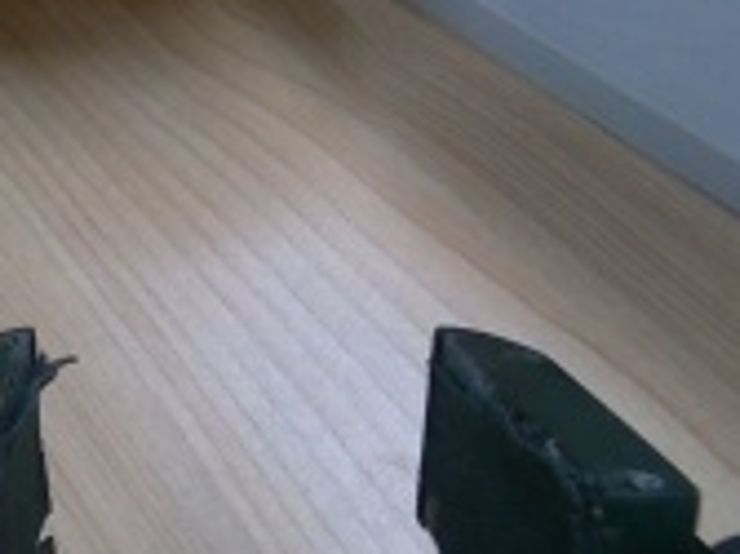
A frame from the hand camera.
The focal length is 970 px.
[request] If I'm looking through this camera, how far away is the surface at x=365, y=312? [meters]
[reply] 0.206 meters.
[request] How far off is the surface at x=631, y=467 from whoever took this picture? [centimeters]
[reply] 8.0 centimeters.
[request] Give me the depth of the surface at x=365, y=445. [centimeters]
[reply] 18.9 centimeters.
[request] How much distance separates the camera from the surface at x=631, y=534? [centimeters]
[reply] 7.6 centimeters.
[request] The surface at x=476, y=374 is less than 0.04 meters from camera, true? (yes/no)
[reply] No.
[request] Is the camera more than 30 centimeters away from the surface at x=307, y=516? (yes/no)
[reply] No.
